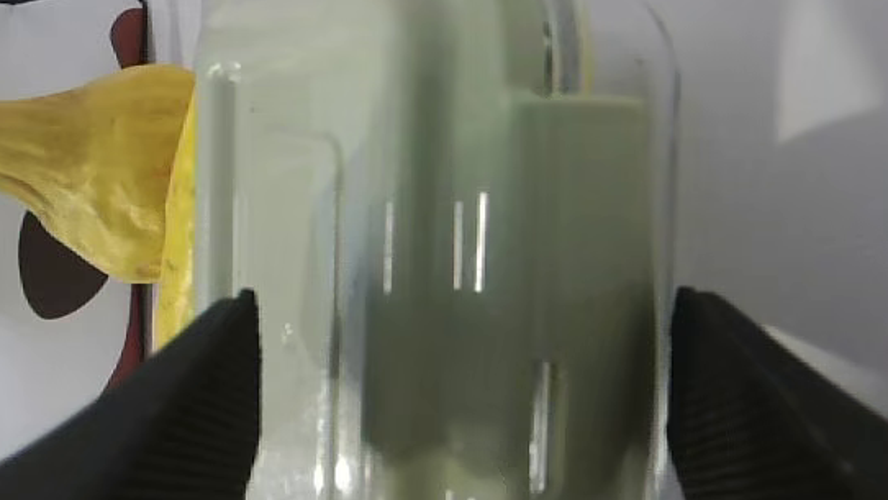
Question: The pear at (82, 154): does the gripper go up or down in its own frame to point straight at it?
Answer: Down.

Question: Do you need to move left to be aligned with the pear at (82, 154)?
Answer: Yes.

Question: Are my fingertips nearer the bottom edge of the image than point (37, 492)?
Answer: No.

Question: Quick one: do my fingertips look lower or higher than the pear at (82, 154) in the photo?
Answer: Lower.

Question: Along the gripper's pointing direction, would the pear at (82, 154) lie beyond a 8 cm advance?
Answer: Yes.

